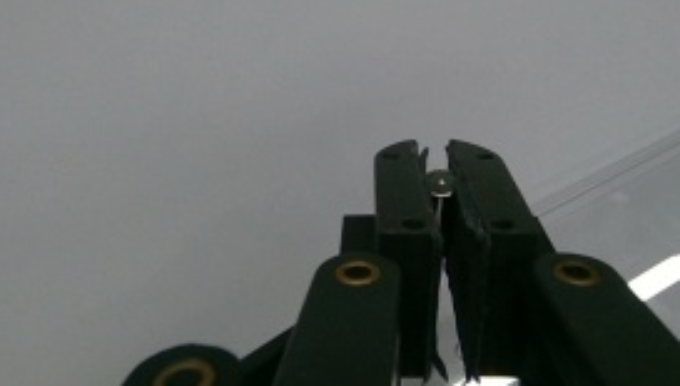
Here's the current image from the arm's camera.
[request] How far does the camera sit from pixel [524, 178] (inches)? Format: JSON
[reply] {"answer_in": 6.8}
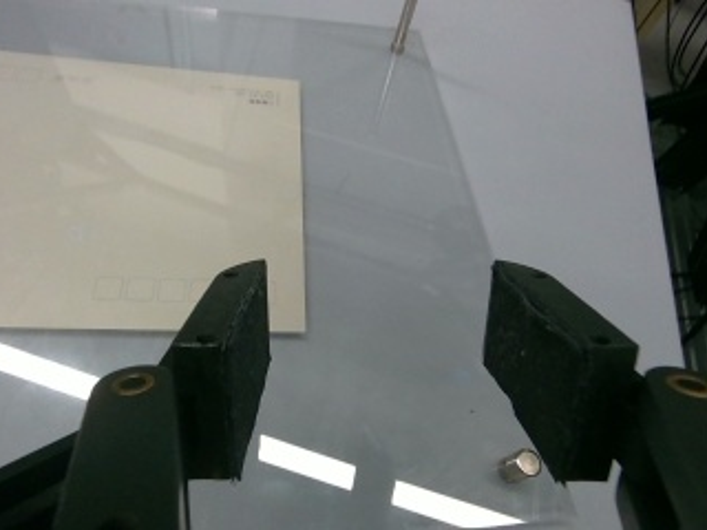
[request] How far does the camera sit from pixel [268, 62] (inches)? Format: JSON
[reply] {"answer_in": 9.4}
